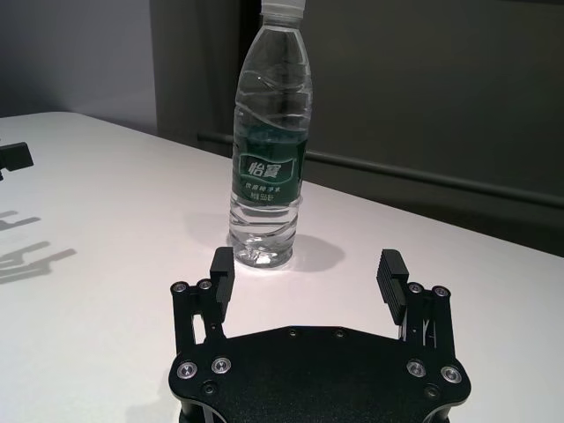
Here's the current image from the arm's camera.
excess range of pixel [142, 55] relative to pixel [55, 386] = 41 centimeters.
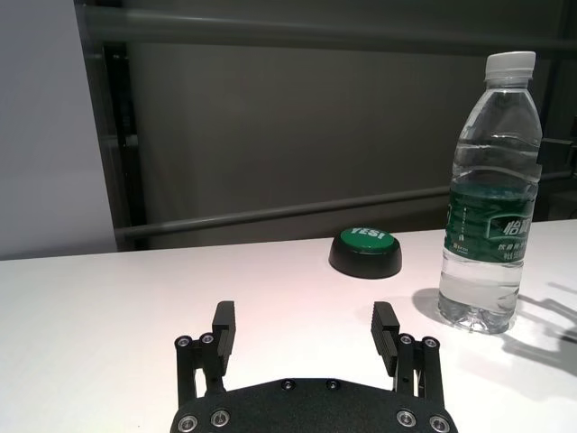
excess range of pixel [489, 14] relative to pixel [86, 84] = 55 centimeters.
